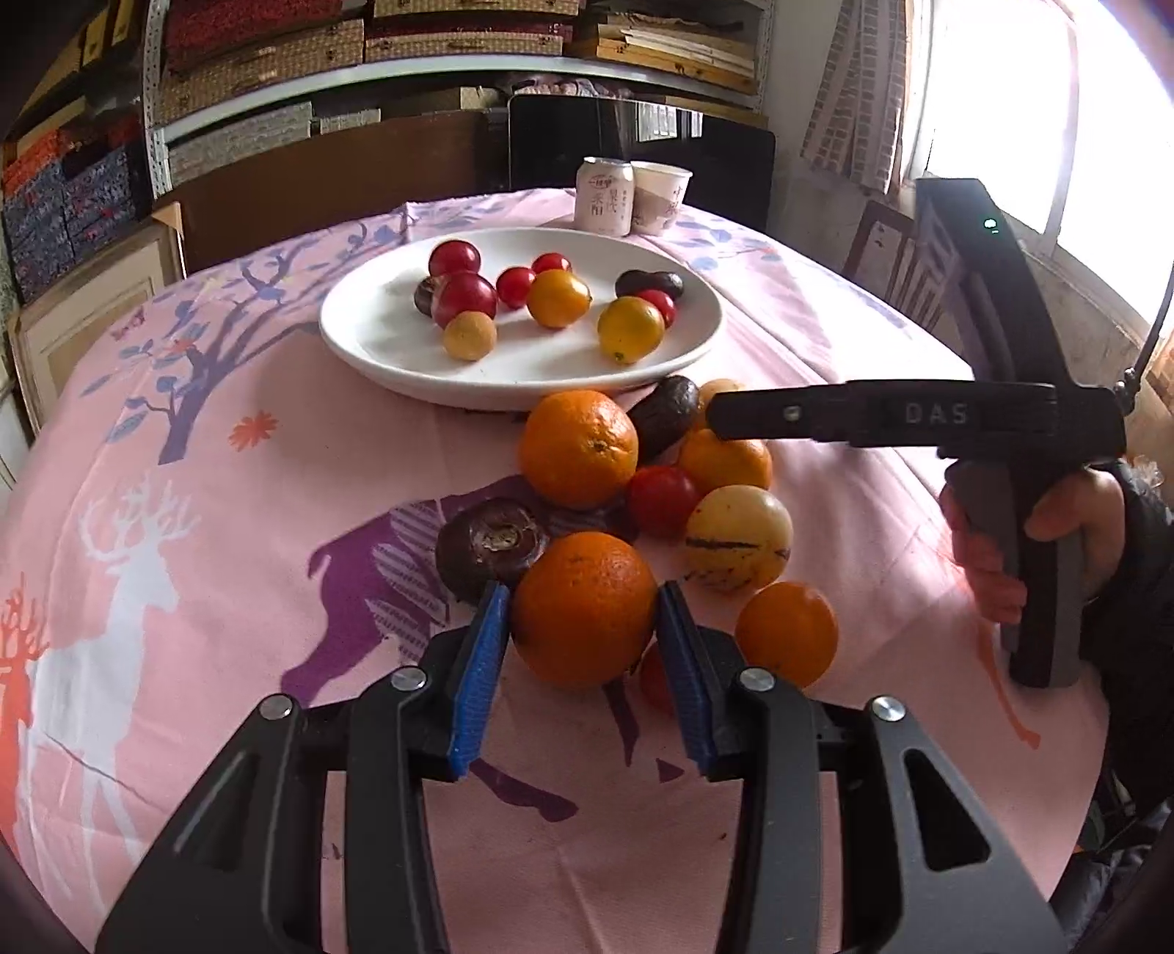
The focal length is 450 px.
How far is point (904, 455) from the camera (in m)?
0.228
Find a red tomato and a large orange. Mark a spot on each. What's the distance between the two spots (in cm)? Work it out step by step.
Red tomato: pixel (661, 500), depth ≈ 16.5 cm
Large orange: pixel (580, 639), depth ≈ 10.5 cm
Difference across the image ≈ 4.4 cm
Depth difference = 16.5 − 10.5 = 6.0 cm
Total distance = √(difference across the image² + depth difference²) = √(4.4² + 6.0²) = 7.4 cm
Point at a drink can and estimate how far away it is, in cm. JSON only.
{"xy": [604, 197], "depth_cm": 41.0}
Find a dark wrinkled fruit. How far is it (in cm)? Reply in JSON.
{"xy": [492, 544], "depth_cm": 14.9}
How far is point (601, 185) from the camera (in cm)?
40.1
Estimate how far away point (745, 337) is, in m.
0.305
